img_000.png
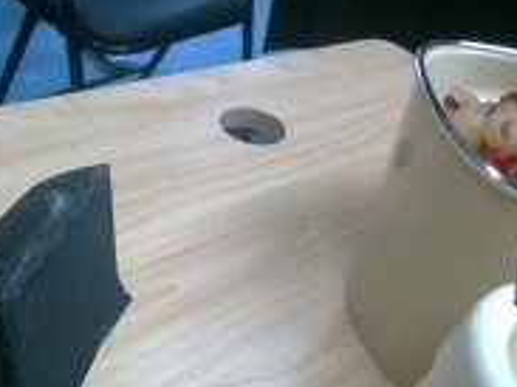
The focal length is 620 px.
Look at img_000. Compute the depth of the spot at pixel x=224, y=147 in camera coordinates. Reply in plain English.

From the lens, the spot at pixel x=224, y=147 is about 0.423 m away.

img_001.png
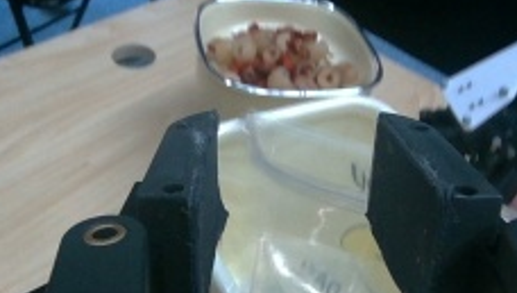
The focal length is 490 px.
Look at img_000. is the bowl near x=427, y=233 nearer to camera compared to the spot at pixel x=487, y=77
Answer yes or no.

yes

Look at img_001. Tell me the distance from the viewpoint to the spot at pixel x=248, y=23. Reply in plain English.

The spot at pixel x=248, y=23 has a depth from the camera of 0.437 m.

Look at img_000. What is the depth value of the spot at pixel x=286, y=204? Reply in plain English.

In camera coordinates, the spot at pixel x=286, y=204 has a depth of 0.388 m.

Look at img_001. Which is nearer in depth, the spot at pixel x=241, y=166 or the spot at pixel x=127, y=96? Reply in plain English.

In the comparison between the spot at pixel x=241, y=166 and the spot at pixel x=127, y=96, the closer to the camera is the spot at pixel x=241, y=166.

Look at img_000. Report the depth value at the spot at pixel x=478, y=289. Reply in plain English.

From where the picture was taken, the spot at pixel x=478, y=289 is about 0.246 m away.

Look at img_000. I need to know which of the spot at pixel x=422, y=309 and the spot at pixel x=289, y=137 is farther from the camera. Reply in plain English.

Of the spot at pixel x=422, y=309 and the spot at pixel x=289, y=137, the one with the larger depth is the spot at pixel x=289, y=137.

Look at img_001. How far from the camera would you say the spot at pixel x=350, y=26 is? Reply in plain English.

The photo places the spot at pixel x=350, y=26 at a depth of 0.427 m.

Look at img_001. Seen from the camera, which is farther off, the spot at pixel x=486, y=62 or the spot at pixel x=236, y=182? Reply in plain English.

Between the spot at pixel x=486, y=62 and the spot at pixel x=236, y=182, the more distant from the lens is the spot at pixel x=486, y=62.

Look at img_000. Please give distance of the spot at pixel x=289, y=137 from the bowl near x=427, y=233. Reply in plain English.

The straight-line distance between the spot at pixel x=289, y=137 and the bowl near x=427, y=233 is 0.209 m.

